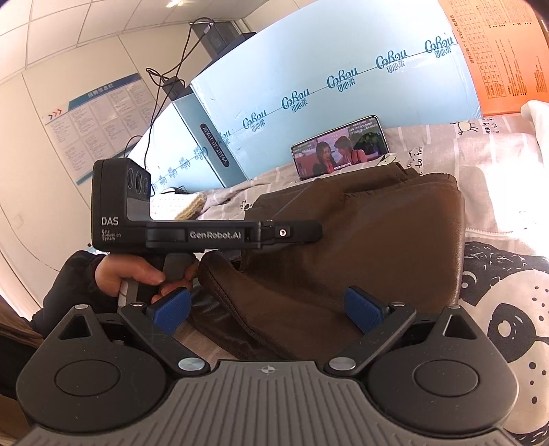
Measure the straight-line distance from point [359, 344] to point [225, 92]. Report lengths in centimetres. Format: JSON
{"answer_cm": 46}
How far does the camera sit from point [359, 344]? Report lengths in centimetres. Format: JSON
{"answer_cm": 6}
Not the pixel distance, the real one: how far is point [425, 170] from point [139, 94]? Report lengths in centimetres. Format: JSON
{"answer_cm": 277}
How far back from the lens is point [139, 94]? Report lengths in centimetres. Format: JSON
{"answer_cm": 216}
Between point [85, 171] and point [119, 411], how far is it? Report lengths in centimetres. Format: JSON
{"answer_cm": 238}
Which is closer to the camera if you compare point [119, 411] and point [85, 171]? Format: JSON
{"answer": "point [119, 411]"}
